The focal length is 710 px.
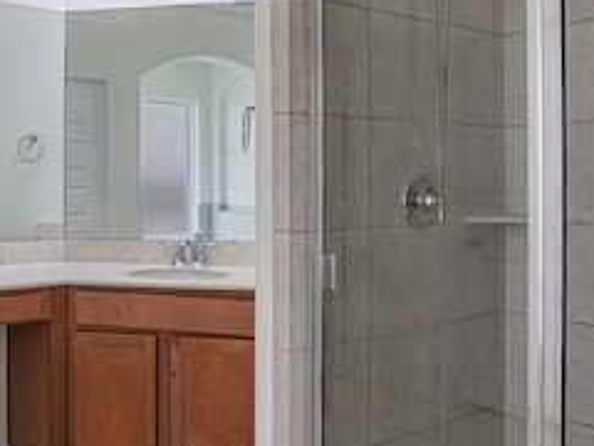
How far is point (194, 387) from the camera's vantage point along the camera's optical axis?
2559 mm

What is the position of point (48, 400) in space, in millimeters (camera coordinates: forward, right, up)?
(2603, -942, -667)

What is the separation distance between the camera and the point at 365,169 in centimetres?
215

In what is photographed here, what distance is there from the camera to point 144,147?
3.00 metres

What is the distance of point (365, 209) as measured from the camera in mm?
2165

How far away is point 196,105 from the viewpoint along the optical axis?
2.99m

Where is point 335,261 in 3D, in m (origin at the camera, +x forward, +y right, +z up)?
(2.12, 0.09, -0.11)

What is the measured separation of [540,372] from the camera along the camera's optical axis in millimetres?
1628

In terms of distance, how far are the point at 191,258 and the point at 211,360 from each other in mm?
544

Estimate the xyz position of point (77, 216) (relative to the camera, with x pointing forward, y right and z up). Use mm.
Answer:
(3037, -973, 27)

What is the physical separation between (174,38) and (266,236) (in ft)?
4.13

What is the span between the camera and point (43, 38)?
296 cm

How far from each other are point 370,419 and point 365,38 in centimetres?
111

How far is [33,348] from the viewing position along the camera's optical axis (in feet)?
8.89

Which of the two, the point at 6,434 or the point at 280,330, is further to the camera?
the point at 6,434

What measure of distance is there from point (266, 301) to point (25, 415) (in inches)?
52.2

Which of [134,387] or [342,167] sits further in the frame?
[134,387]

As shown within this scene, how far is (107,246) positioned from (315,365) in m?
1.31

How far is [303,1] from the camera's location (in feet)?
6.65

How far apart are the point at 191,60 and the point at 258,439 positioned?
1587mm
